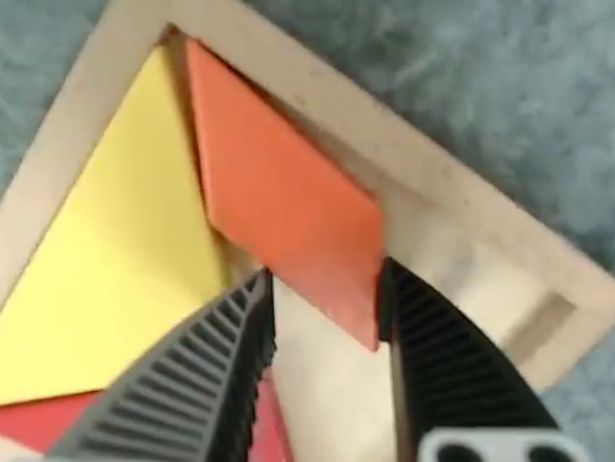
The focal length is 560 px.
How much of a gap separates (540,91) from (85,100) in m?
0.085

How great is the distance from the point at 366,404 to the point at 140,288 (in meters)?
0.059

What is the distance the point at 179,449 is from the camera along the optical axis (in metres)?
0.080

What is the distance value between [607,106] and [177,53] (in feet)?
0.268

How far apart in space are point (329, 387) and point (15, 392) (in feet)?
0.232

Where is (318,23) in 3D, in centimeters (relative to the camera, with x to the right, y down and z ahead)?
(0.2, -3.8, 10.2)

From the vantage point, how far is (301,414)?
0.136m

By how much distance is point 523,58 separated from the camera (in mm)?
103

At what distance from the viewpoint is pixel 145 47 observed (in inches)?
3.81

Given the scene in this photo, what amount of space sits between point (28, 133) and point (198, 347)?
5.6cm

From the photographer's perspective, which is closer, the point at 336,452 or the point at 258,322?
the point at 258,322

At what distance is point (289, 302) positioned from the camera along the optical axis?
12.2cm

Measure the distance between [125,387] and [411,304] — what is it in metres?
0.052

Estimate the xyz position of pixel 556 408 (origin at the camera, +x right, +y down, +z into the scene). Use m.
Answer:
(0.060, 0.043, 0.137)

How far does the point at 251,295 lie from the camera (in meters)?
0.109

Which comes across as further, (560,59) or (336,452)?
(336,452)

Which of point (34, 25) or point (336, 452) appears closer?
point (34, 25)

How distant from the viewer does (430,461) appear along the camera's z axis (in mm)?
72

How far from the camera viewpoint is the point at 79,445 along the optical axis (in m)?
0.081

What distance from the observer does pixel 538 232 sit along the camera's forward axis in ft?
0.360

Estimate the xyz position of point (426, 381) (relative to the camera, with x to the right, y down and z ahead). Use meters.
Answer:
(0.019, 0.024, 0.091)
